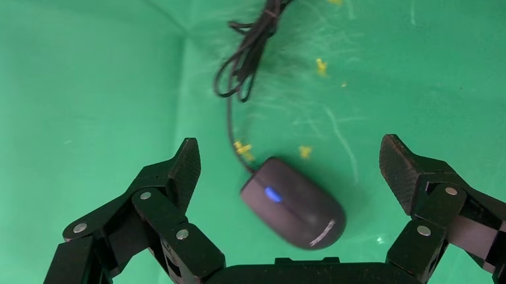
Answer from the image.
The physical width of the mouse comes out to 57 mm.
